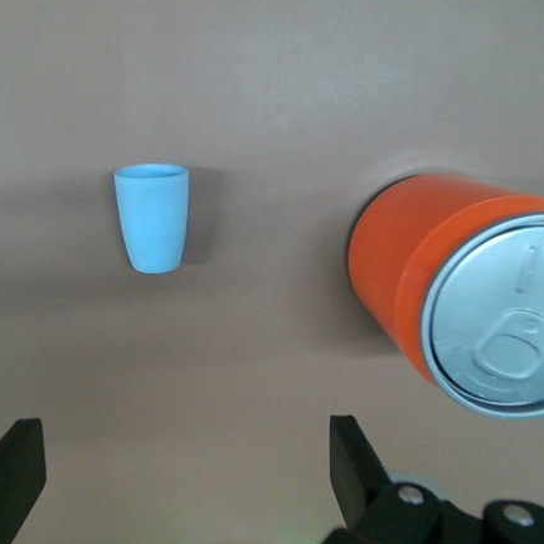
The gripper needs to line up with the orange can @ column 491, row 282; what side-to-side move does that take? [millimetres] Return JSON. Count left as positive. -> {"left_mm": -212}
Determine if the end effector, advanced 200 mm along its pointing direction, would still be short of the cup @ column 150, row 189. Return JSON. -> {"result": true}
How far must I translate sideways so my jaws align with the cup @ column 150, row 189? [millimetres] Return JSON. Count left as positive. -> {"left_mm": 54}
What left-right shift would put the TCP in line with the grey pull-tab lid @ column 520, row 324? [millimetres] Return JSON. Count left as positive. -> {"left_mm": -238}
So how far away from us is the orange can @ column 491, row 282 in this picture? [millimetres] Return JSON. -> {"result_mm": 355}
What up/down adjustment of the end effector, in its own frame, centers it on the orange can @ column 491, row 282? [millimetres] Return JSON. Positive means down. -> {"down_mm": -12}
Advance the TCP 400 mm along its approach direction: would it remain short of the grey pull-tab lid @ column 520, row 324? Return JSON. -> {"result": false}
